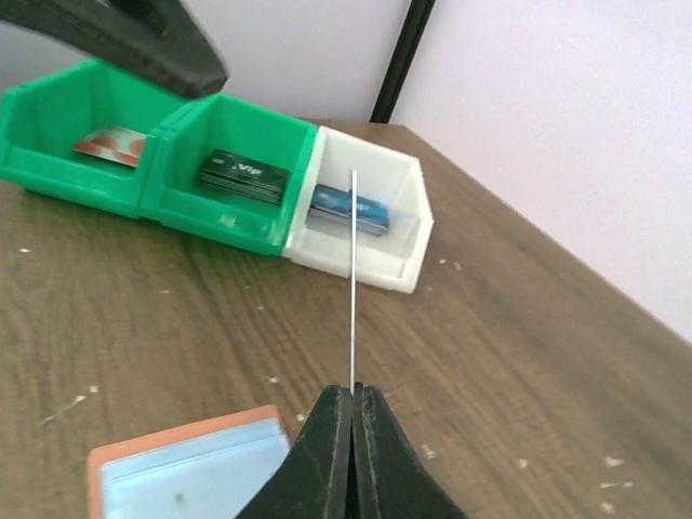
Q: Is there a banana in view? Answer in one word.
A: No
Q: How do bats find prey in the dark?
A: Many bats use echolocation, listening for echoes of their calls.
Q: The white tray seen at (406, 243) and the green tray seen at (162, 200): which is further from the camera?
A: white tray
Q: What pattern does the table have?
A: The table has a brown wood-grain pattern.
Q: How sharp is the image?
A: Slightly soft and grainy.
